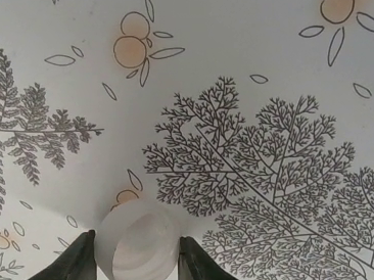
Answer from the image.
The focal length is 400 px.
<question>From this vantage point, how far off is the white cap at [138, 246]? In centimeters, please.</question>
<answer>15.0</answer>
